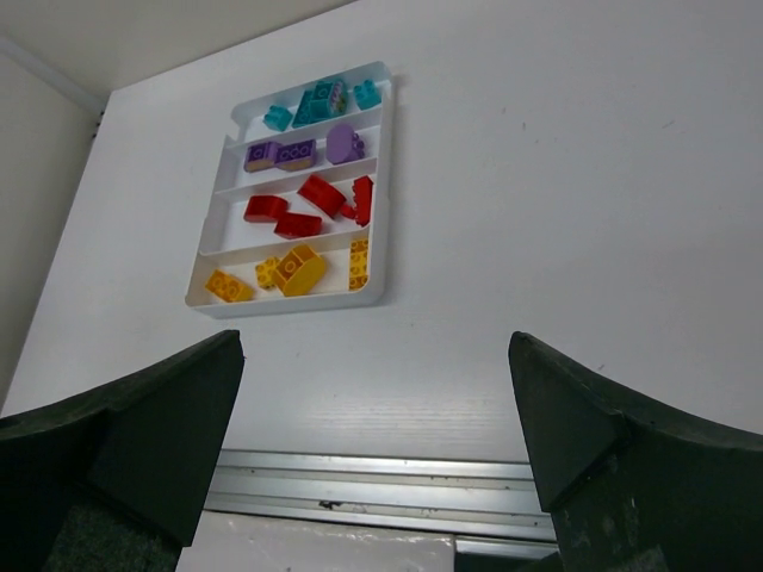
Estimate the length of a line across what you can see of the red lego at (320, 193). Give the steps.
Physical size ≈ 5.7 cm
Edges: (304, 182), (340, 207)
Size in pixels = √((340 - 304)² + (207 - 182)²) = 44 px
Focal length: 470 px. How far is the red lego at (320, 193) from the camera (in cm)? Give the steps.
Distance = focal length × physical size / size in pixels = 470 × 5.7 / 44 = 60.9 cm
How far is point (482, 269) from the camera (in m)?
0.501
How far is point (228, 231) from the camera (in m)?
0.671
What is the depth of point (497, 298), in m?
0.483
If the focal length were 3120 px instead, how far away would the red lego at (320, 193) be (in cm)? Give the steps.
Distance = focal length × physical size / size in pixels = 3120 × 5.7 / 44 = 404.2 cm
